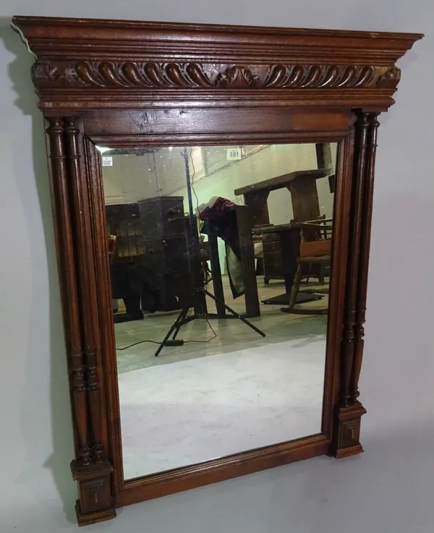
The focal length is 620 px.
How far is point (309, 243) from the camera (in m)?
1.736
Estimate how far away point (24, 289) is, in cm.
154.6
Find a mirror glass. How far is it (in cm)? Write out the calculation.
Location: (219, 296)
Endpoints: (205, 458), (231, 146)
Apparent size = sqrt((231 - 205)^2 + (458 - 146)^2) = 313 px
Actual size: about 86.2 cm
Distance from the camera = focal length * actual size / apparent size = 620 * 86.2 / 313 = 170.7 cm
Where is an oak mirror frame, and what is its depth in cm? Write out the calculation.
Location: (204, 114)
Endpoints: (164, 494), (226, 27)
Apparent size = sqrt((226 - 164)^2 + (494 - 27)^2) = 471 px
Actual size: about 119.2 cm
Distance from the camera = focal length * actual size / apparent size = 620 * 119.2 / 471 = 156.9 cm
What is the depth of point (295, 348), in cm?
179.7
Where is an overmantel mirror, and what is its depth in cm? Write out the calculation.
Location: (208, 244)
Endpoints: (194, 487), (219, 27)
Apparent size = sqrt((219 - 194)^2 + (487 - 27)^2) = 461 px
Actual size: about 122.4 cm
Distance from the camera = focal length * actual size / apparent size = 620 * 122.4 / 461 = 164.6 cm
